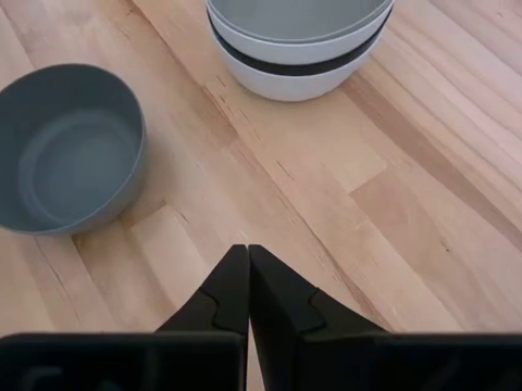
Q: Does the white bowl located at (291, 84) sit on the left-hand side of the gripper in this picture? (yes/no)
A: No
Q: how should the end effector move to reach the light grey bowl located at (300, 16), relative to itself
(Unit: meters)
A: right 0.074, then up 0.104, then forward 0.316
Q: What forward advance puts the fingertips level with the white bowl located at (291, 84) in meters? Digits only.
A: 0.225
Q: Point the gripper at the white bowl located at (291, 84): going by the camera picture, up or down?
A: up
